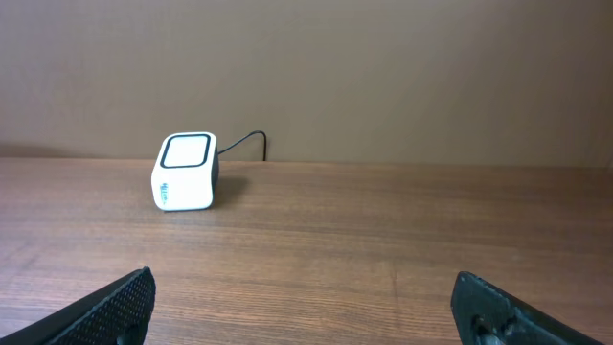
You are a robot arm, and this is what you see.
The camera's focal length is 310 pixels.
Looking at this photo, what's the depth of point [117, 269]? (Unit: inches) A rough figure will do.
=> about 15 inches
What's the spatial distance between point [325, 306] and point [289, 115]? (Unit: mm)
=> about 384 millimeters
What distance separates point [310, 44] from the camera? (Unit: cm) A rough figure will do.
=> about 54 centimeters
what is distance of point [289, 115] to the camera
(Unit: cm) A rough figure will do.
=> about 61 centimeters
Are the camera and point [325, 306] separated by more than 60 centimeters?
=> no
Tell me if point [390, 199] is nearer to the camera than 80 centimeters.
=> yes
